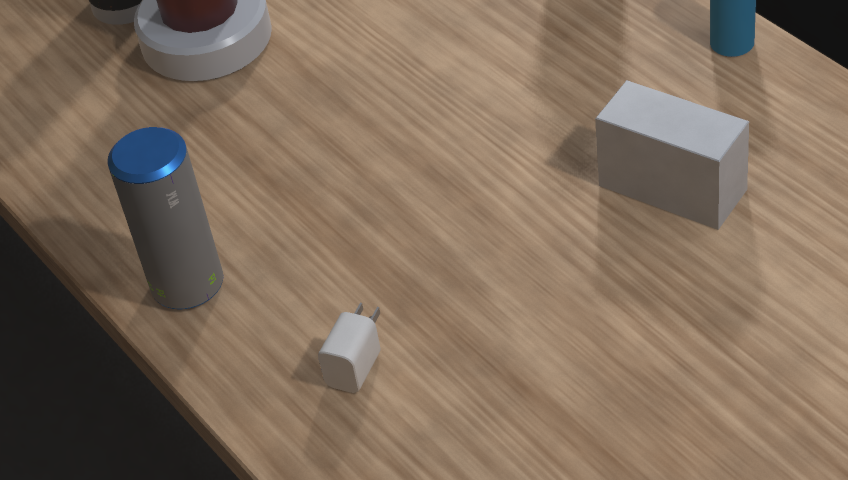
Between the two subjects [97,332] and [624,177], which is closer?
[624,177]

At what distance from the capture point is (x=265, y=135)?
4.433 ft

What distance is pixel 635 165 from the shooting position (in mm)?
1233

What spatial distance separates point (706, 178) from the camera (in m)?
1.199

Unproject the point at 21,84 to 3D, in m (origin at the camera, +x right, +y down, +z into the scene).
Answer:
(-0.329, -0.127, 1.427)

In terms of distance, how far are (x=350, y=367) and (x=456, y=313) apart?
0.098 meters

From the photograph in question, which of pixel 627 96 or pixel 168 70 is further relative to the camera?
pixel 168 70

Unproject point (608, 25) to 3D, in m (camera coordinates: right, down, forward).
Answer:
(0.147, -0.171, 1.395)

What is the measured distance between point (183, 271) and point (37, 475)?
31.52 inches

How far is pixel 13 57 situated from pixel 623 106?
535 mm

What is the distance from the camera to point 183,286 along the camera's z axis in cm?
121.3

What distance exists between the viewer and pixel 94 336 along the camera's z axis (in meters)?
2.055

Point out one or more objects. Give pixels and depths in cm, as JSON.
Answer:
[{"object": "plug", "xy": [350, 350], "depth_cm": 114.2}]

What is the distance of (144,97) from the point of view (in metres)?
1.399

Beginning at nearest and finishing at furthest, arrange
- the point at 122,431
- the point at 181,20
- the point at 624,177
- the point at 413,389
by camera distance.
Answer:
1. the point at 413,389
2. the point at 624,177
3. the point at 181,20
4. the point at 122,431

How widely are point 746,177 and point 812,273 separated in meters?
0.091

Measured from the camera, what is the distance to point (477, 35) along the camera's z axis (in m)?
1.405

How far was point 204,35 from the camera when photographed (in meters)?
1.388
